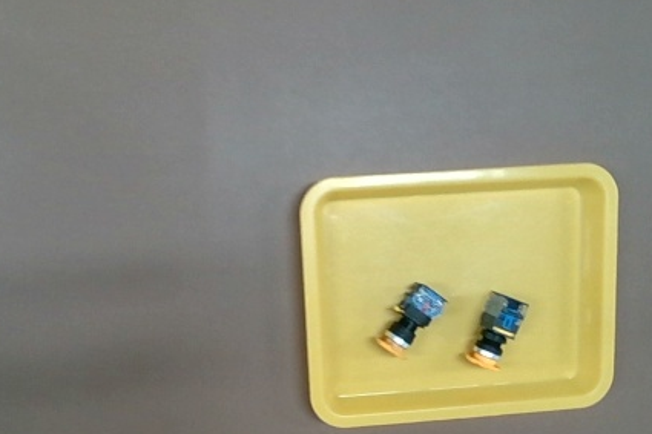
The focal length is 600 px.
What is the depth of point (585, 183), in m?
0.621
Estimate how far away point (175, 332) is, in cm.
63.5
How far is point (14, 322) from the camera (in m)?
0.624
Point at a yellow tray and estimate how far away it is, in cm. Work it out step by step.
Position in the image: (522, 232)
Opposite edges: (306, 304), (615, 286)
Apparent span = √((615 − 306)² + (304 − 286)²) = 310 px
True span ≈ 33.2 cm
Depth = focal length × true span ÷ apparent span = 600 × 33.2 ÷ 310 = 64.3 cm
